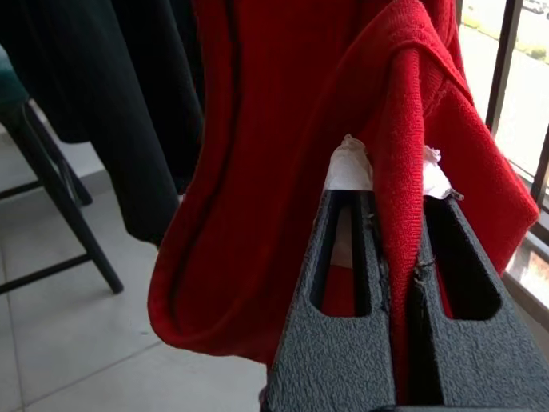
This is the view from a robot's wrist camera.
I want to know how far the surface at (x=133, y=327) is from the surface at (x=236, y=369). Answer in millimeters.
265 mm

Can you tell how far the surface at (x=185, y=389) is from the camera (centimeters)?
108.5 cm

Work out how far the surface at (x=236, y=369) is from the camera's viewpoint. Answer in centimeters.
110.7 cm

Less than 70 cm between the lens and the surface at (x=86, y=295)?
No

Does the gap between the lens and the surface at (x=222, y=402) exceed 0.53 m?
Yes

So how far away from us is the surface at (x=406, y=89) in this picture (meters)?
0.101 m

